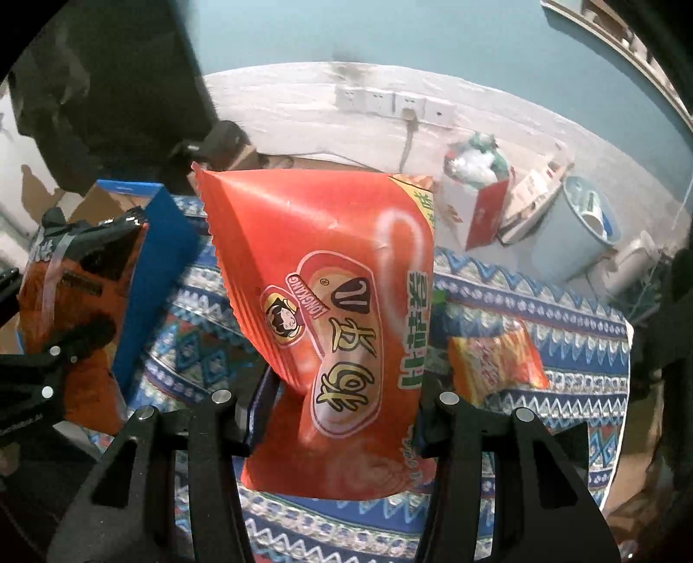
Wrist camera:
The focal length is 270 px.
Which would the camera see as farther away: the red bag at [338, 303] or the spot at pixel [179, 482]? The spot at pixel [179, 482] is more distant.
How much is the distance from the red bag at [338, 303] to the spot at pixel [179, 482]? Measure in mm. About 282 mm.
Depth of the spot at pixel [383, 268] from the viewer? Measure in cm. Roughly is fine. Somewhere near 8 cm.
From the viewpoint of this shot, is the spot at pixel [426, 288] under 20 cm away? yes
